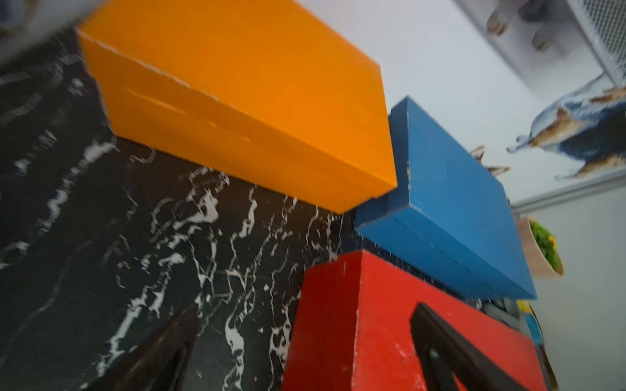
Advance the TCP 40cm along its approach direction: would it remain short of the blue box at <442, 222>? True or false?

false

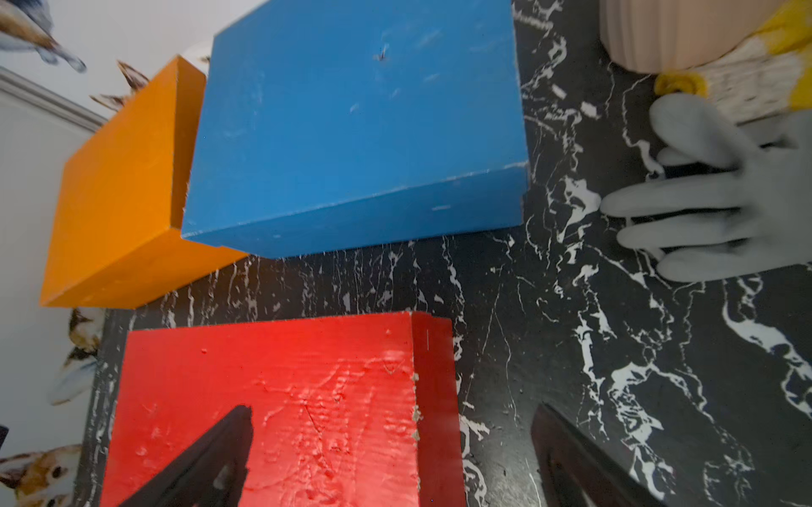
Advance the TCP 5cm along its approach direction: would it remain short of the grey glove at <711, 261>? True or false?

true

